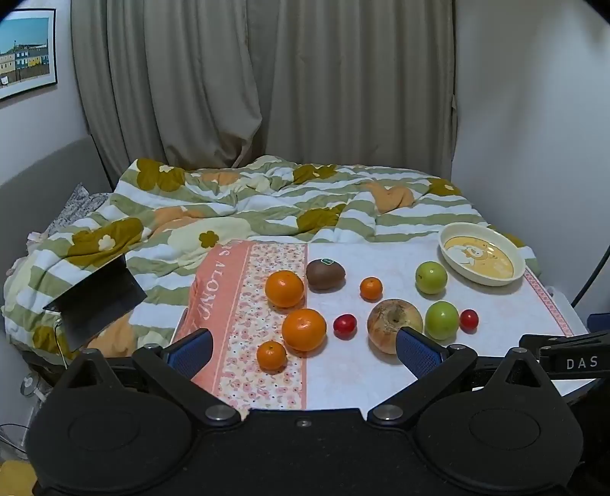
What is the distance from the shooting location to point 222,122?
1.287 meters

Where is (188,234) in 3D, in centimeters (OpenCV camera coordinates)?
(-38.5, -10.6, 88.3)

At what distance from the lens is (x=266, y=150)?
4.940ft

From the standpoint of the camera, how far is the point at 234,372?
1.119 feet

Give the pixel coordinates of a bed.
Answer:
(46, 225)

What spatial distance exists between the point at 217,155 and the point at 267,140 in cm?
28.8

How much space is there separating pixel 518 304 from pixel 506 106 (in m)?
1.000

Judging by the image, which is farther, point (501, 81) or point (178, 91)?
point (178, 91)

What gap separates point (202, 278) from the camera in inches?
18.46

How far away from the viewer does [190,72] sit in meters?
1.116

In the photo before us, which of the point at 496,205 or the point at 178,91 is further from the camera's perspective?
the point at 178,91

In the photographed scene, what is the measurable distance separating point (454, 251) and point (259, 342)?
0.419 metres

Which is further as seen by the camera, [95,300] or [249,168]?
[249,168]

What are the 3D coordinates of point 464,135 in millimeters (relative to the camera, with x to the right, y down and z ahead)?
(853, -701, 1237)

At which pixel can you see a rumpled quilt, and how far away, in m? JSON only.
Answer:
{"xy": [236, 206], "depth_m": 1.097}

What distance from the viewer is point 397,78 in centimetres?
124.4

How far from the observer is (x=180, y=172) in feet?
3.652

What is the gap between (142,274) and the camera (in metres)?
0.804

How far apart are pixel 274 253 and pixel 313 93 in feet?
3.960
